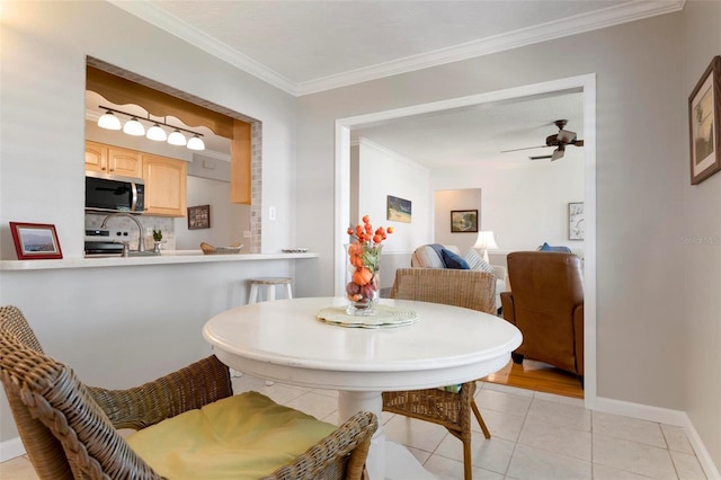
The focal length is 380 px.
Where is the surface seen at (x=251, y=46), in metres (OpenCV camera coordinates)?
(-0.80, -1.42, 2.82)

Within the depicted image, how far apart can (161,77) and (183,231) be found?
480 cm

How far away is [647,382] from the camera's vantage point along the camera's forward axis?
223 cm

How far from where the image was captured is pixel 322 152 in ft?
11.3

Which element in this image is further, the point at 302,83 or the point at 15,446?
the point at 302,83

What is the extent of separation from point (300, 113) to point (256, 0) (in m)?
1.33

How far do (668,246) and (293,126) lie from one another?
2.95m

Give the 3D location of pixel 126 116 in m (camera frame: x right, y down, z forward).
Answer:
(-2.62, -1.38, 4.32)

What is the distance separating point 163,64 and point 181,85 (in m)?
0.16

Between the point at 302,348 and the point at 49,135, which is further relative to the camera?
the point at 49,135

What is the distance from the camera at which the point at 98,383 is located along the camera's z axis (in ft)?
6.87

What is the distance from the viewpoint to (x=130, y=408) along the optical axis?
1072mm

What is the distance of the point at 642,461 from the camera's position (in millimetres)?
1783

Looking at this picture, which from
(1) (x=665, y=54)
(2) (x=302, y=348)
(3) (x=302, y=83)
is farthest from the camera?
(3) (x=302, y=83)

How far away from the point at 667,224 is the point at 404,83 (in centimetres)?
201

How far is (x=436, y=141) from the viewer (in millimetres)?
5418

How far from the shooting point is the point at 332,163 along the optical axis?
3.40 m

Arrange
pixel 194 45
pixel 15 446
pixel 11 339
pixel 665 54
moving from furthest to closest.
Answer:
pixel 194 45, pixel 665 54, pixel 15 446, pixel 11 339

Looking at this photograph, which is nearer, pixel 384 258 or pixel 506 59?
pixel 506 59

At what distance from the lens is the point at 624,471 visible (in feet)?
5.57

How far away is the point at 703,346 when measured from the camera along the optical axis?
1803mm

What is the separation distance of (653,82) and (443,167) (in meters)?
5.00

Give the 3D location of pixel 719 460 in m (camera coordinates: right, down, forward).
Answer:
(1.45, 0.89, 1.55)
